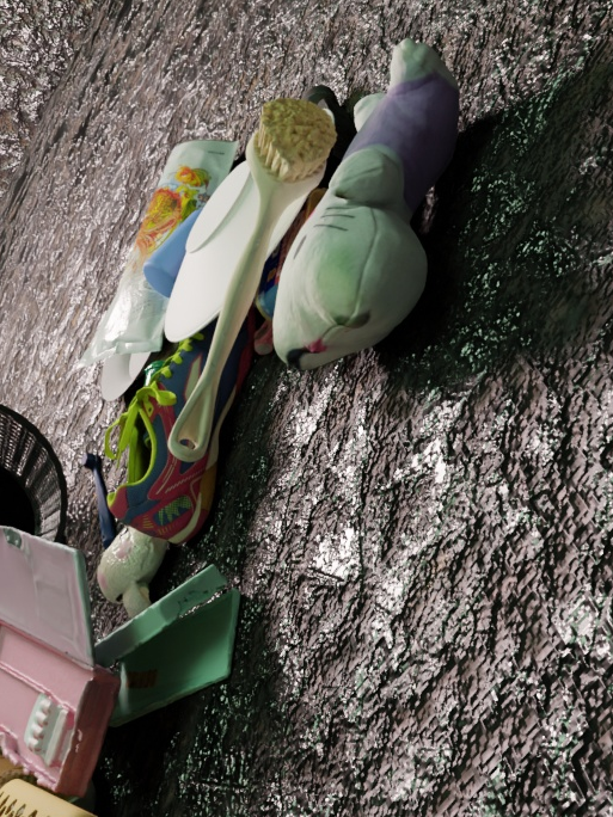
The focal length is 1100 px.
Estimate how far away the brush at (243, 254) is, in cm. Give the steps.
Opposite edges: (316, 103), (169, 451)
Physical size across the view ≈ 26.6 cm
Size in pixels = √((316 − 169)² + (451 − 103)²) = 378 px
Distance from the camera = focal length × physical size ÷ size in pixels = 1100 × 26.6 ÷ 378 = 77.4 cm
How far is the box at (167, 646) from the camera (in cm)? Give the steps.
Opposite edges: (215, 566), (111, 725)
Physical size across the view ≈ 14.4 cm
Size in pixels = √((215 − 111)² + (725 − 566)²) = 190 px
Distance from the camera = focal length × physical size ÷ size in pixels = 1100 × 14.4 ÷ 190 = 83.4 cm
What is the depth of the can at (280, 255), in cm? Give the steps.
Opposite edges: (315, 188), (261, 315)
Physical size across the view ≈ 10.5 cm
Size in pixels = √((315 − 261)² + (315 − 188)²) = 138 px
Distance from the camera = focal length × physical size ÷ size in pixels = 1100 × 10.5 ÷ 138 = 83.7 cm
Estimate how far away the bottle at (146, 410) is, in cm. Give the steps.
Opposite edges: (166, 363), (127, 477)
Physical size across the view ≈ 11.3 cm
Size in pixels = √((166 − 127)² + (477 − 363)²) = 120 px
Distance from the camera = focal length × physical size ÷ size in pixels = 1100 × 11.3 ÷ 120 = 103.6 cm
